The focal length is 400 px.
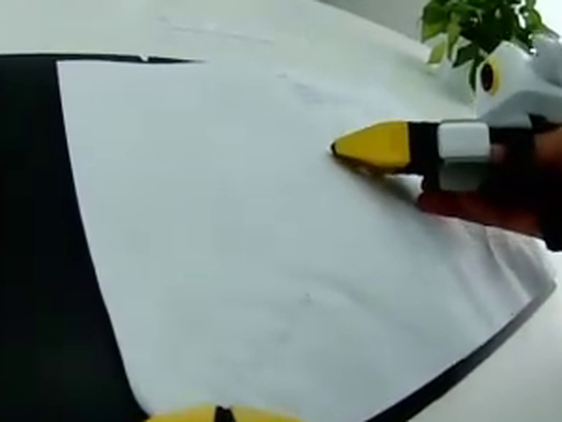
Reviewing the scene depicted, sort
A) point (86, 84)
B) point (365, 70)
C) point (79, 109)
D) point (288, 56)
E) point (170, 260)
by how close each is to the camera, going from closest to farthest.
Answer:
point (170, 260) → point (79, 109) → point (86, 84) → point (288, 56) → point (365, 70)

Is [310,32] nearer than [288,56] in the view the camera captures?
No

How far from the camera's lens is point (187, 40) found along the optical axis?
1.256 ft

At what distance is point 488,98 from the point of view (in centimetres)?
25.6

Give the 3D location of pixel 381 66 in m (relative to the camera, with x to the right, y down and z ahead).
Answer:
(0.188, -0.259, 0.665)

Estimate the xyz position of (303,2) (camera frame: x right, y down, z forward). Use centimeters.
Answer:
(7.9, -56.9, 97.5)

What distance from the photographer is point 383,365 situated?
0.158 metres

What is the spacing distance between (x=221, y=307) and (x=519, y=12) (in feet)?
3.192

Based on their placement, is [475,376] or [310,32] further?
[310,32]

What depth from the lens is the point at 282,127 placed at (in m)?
0.283

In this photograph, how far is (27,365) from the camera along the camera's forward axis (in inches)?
4.00

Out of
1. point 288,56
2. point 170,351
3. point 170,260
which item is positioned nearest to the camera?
point 170,351

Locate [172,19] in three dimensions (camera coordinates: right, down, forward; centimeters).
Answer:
(-12.4, -23.5, 42.6)

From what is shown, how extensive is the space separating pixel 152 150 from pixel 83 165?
0.042 meters

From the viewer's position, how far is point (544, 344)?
238 mm

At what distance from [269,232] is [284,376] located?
0.076 meters

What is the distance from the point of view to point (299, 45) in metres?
0.533

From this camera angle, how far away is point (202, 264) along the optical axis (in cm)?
16.4

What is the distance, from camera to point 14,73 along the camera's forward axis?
221 millimetres

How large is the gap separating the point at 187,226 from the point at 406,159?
135 millimetres

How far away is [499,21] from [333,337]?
0.896 m

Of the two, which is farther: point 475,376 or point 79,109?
point 79,109

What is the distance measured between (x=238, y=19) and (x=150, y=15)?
0.162 m
